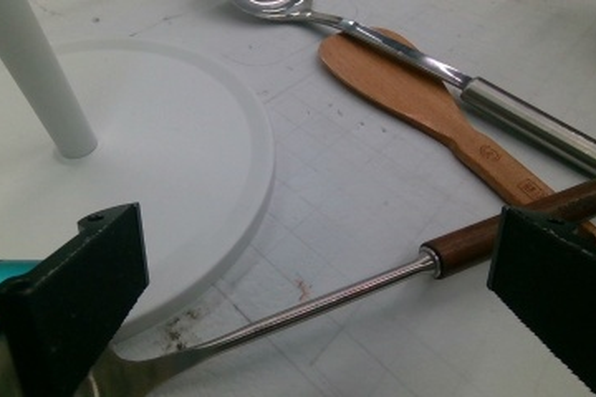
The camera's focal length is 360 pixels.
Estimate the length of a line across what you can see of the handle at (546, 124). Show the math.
Physical size: about 1.8 cm
Endpoints: (538, 140), (552, 116)
Size in pixels = sqrt((552 - 538)^2 + (140 - 116)^2) = 28 px
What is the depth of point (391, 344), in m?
0.15
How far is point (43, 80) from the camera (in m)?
0.15
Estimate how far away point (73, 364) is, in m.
0.06
